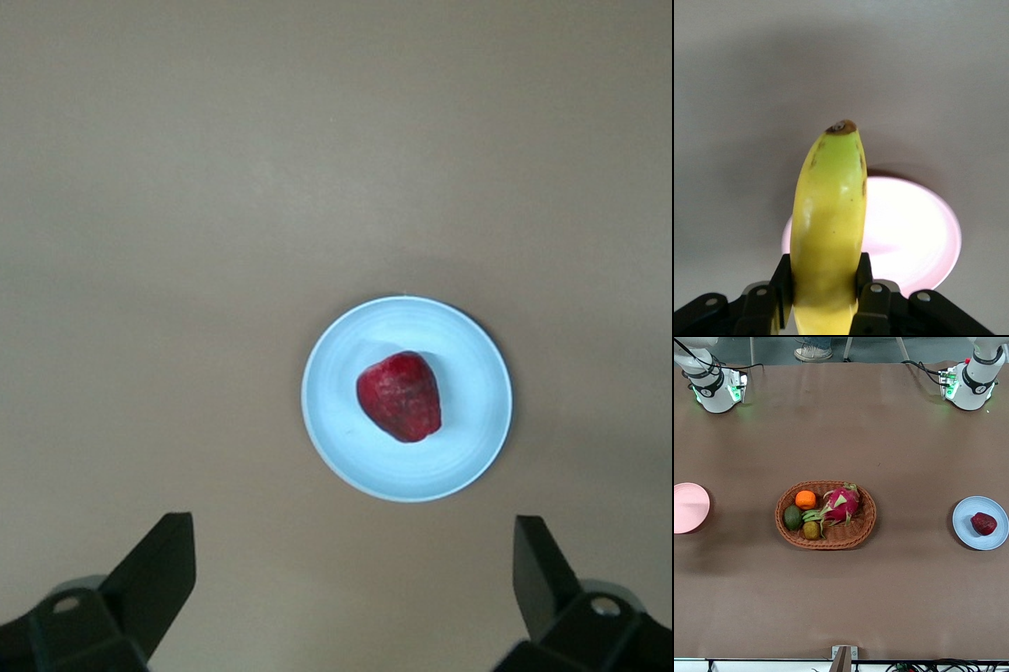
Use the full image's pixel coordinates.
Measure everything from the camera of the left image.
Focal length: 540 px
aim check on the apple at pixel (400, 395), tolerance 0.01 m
No
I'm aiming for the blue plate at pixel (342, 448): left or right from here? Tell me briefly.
Left!
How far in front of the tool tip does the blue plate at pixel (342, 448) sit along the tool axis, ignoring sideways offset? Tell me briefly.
0.371 m ahead.
